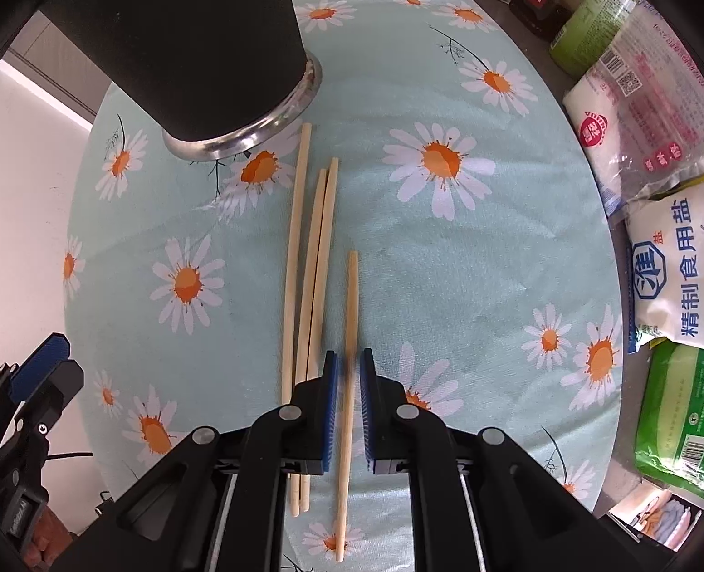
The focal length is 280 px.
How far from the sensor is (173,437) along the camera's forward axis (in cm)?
12.7

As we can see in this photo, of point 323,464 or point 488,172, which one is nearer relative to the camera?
point 323,464

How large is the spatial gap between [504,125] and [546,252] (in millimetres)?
84

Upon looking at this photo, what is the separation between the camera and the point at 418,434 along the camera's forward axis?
0.219ft

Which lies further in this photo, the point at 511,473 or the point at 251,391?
the point at 251,391

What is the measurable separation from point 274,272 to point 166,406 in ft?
0.354

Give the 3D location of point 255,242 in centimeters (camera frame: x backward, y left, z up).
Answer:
(-13.5, 4.9, 2.2)

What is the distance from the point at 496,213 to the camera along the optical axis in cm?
13.2

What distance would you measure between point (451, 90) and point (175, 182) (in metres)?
0.185

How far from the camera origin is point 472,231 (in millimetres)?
131

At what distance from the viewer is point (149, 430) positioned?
12.8 centimetres

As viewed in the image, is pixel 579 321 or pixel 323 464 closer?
pixel 323 464

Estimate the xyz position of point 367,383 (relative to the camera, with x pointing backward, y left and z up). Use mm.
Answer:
(-94, -5, -34)

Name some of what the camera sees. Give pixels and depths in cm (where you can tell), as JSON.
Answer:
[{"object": "lone chopstick", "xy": [350, 299], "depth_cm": 13.0}, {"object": "black holder", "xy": [204, 58]}, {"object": "daisy-print tabletop", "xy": [463, 262], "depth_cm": 13.0}]

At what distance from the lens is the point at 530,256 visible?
0.129m

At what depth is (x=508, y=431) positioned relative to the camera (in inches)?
4.77

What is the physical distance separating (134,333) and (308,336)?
117 millimetres

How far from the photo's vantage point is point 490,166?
0.439ft
